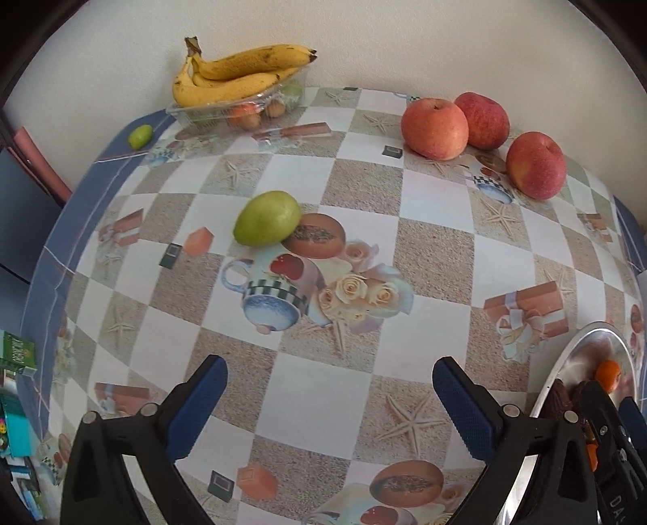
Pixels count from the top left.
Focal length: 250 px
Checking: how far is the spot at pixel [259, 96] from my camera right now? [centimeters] The spot at pixel [259, 96] sits about 21.0 cm away.
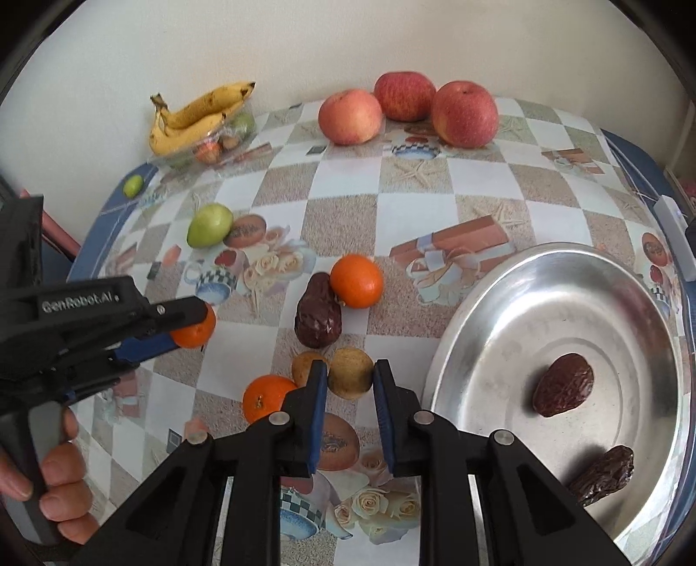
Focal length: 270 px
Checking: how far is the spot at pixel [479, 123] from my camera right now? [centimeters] The spot at pixel [479, 123] sits about 20.1 cm away.
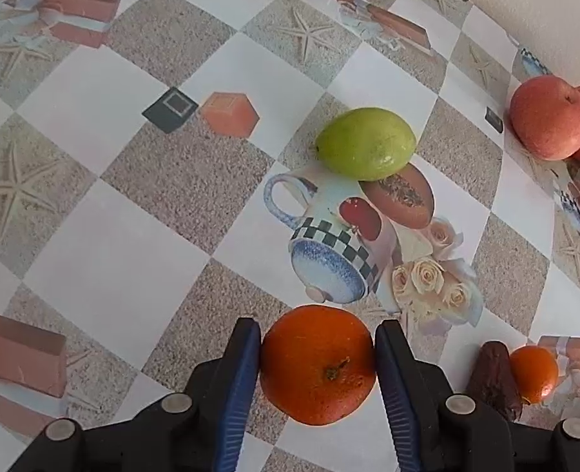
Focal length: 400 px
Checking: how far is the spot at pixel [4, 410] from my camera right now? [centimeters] The spot at pixel [4, 410] sits about 12.9 cm away.
